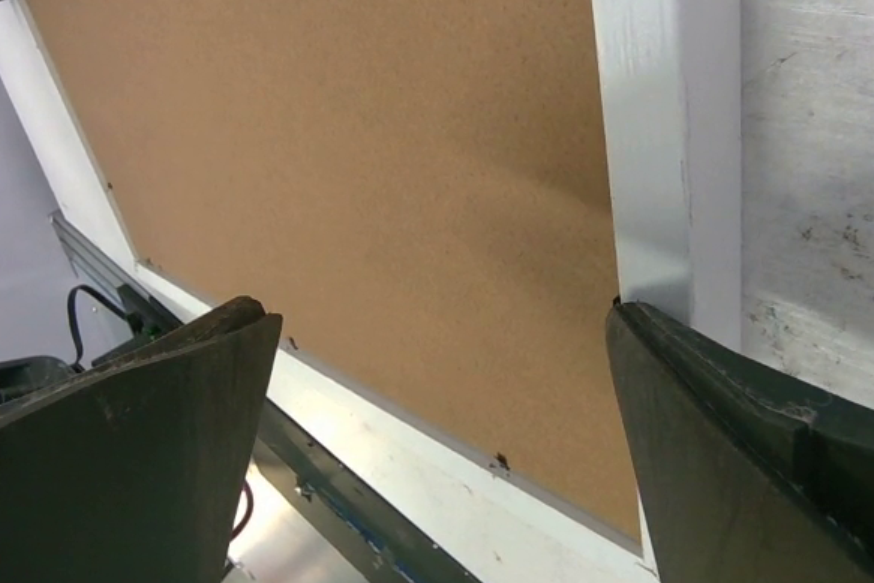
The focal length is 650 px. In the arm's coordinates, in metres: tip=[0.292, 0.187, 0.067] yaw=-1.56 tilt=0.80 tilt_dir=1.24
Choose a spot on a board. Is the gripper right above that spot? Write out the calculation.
Board: at (332, 96)
Where the gripper would land: (543, 236)
Gap right in the picture ≈ -0.086 m
Gap up in the picture ≈ 0.014 m
Picture right, in the arm's axes = (cos(yaw), sin(yaw)) = (cos(-1.56), sin(-1.56)) = (0.011, -1.000)
Picture up, in the arm's axes = (-sin(yaw), cos(yaw)) = (1.000, 0.011)
Move = gap right * picture right + gap up * picture up = -0.086 * (0.011, -1.000) + 0.014 * (1.000, 0.011) = (0.013, 0.086) m
New position = tip + move = (0.292, 0.187) + (0.013, 0.086) = (0.305, 0.273) m
Distance to move = sqrt(0.013^2 + 0.086^2) = 0.087 m
Lined up (within 0.02 m)? 0.087 >= 0.02, so no
